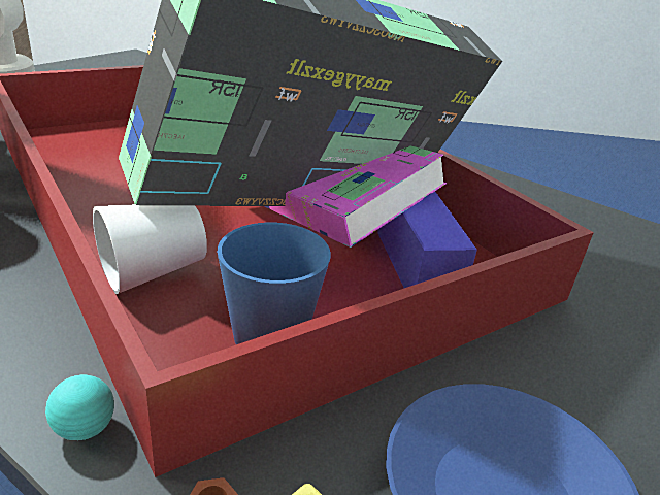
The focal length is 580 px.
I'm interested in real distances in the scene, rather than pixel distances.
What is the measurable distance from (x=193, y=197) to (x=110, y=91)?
1.310 feet

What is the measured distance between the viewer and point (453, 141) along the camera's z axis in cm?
283.4

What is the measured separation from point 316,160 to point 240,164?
0.243 feet

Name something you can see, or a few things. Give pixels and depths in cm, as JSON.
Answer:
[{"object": "block", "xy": [426, 242], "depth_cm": 49.0}, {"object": "box", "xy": [290, 95], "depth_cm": 45.3}, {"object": "cup", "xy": [271, 262], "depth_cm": 46.4}]

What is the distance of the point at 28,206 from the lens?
0.603 meters

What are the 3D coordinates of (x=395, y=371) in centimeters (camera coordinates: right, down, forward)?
(5.0, 9.5, 44.2)

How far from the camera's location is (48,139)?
2.440ft

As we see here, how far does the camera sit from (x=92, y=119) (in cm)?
80.5

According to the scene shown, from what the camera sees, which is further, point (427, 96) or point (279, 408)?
point (427, 96)

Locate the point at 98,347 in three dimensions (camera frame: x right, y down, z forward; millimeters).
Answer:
(-173, 74, 429)

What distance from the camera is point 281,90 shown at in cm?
44.5

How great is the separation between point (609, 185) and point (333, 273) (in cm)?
238.3

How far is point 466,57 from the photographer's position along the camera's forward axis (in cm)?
50.8

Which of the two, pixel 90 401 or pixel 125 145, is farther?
pixel 125 145

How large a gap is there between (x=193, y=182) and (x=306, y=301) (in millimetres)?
151

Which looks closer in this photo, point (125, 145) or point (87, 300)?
point (87, 300)

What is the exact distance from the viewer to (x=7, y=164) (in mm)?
680

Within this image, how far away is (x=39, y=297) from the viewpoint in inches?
18.90
